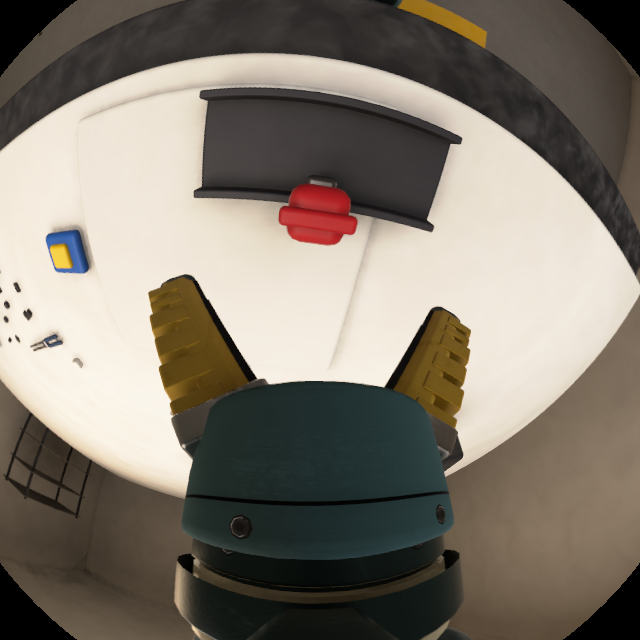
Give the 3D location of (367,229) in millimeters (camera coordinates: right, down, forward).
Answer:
(48, -91, 229)

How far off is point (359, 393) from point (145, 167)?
0.904ft

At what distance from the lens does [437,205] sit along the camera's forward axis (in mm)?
219

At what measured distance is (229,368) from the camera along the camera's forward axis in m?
0.07

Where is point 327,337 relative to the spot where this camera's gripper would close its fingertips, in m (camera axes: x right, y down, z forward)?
(0.012, 0.026, 0.202)

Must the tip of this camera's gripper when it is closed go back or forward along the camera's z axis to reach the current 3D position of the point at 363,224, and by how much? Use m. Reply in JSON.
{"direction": "forward", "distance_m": 0.106}

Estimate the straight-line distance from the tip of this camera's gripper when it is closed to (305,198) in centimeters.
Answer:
8.4

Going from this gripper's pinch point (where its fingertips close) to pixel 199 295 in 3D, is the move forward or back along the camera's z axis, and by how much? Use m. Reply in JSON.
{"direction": "back", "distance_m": 0.027}

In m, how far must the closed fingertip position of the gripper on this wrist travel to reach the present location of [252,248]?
0.15

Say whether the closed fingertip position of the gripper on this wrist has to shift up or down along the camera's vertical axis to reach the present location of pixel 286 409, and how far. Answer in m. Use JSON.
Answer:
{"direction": "down", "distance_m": 0.019}

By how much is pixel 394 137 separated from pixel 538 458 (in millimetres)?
2440

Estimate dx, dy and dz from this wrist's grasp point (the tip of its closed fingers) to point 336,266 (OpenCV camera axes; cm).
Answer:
(2.0, -5.4, 13.6)

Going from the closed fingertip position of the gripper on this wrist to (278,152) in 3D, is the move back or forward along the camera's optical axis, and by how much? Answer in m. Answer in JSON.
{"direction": "forward", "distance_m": 0.050}

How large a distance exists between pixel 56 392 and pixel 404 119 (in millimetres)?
1295

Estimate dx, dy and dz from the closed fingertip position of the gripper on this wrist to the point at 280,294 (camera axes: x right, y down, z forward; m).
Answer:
(-0.043, -0.026, 0.156)

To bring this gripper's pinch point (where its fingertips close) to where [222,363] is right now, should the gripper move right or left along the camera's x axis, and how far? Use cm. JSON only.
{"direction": "left", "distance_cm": 2.6}

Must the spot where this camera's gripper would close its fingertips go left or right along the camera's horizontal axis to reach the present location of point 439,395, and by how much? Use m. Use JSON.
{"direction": "right", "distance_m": 0.041}

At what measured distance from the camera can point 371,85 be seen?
0.14 meters

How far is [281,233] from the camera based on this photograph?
0.23 meters

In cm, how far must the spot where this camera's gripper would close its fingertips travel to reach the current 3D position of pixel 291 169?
14.1
